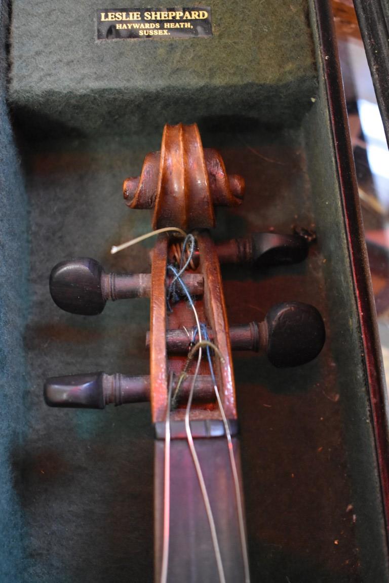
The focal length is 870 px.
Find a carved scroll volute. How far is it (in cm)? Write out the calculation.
Pixel: (184, 182)
Opposite edges: (124, 182), (243, 182)
Span in pixels = 243 − 124 = 119 px
True span ≈ 3.9 cm
Depth = focal length × true span / span in pixels = 870 × 3.9 / 119 = 28.5 cm
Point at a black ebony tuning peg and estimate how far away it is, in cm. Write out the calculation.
Pixel: (270, 334)
Opposite edges: (146, 343), (324, 331)
Span in pixels = √((324 − 146)² + (343 − 331)²) = 178 px
True span ≈ 5.9 cm
Depth = focal length × true span / span in pixels = 870 × 5.9 / 178 = 28.8 cm
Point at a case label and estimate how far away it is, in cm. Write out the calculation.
Pixel: (154, 23)
Opposite edges: (98, 24), (211, 23)
Span in pixels = √((211 − 98)² + (24 − 23)²) = 113 px
True span ≈ 4.2 cm
Depth = focal length × true span / span in pixels = 870 × 4.2 / 113 = 32.3 cm
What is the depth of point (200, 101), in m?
0.324
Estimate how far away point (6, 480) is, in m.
0.297
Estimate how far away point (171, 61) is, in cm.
31.8
